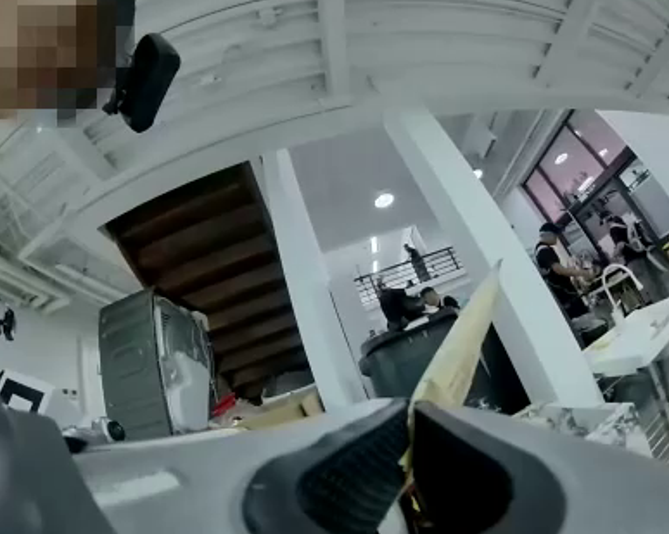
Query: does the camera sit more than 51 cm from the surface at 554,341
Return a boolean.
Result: true
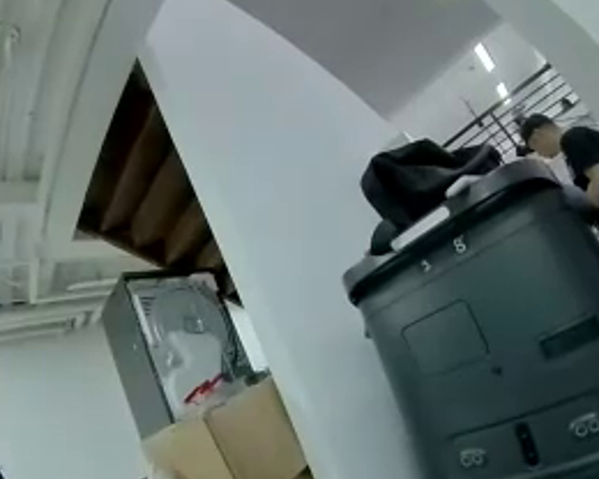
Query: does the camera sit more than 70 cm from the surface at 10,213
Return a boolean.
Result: true
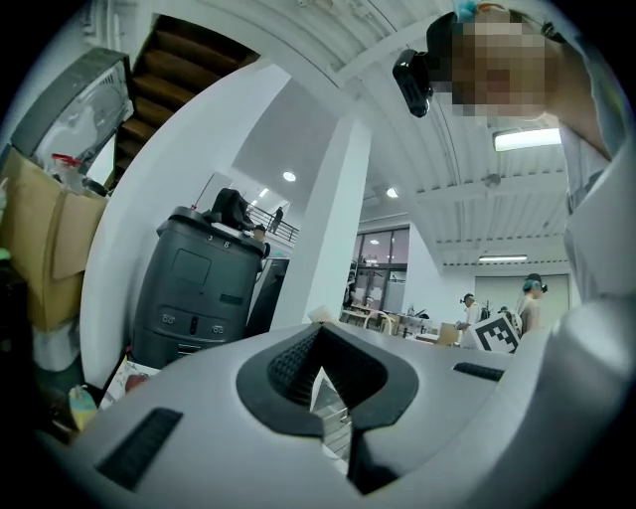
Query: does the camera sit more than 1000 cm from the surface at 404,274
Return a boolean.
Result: false
